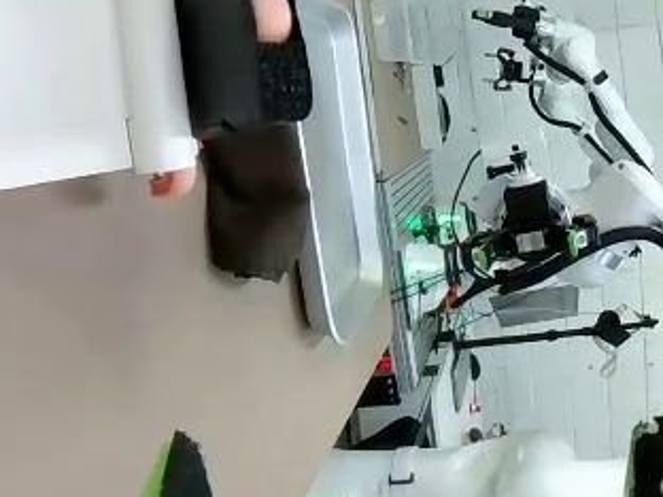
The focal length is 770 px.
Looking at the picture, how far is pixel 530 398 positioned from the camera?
373.9 cm

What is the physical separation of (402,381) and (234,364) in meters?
1.700

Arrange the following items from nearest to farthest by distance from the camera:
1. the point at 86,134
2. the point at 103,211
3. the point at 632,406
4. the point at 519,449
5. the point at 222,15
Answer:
the point at 222,15
the point at 86,134
the point at 103,211
the point at 519,449
the point at 632,406

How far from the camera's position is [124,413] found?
1.350 feet

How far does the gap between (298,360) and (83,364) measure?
1.138ft

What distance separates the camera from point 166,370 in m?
0.465

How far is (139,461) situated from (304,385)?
1.026ft

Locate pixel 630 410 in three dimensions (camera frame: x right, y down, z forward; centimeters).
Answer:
(147.5, 82.6, 359.3)

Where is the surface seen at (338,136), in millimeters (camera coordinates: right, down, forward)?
(9, -136, 932)

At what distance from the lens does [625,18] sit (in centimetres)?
328.4

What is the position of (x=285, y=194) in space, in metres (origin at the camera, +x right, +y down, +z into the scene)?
(-0.035, -0.041, 0.581)

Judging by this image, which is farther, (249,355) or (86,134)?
(249,355)

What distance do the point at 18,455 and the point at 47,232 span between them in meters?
0.108

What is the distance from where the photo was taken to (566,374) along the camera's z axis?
3.648m

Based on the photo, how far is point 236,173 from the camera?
1.850ft

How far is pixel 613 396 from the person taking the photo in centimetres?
360.4

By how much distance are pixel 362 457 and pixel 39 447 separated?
28.88 inches

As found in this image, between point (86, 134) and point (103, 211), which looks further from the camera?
point (103, 211)

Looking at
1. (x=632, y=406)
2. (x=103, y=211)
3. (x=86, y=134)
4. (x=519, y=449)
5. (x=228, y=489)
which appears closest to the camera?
(x=86, y=134)

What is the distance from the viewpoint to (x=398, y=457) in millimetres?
1005

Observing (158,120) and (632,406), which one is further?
(632,406)

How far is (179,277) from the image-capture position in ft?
1.621

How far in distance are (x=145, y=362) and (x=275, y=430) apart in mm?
226
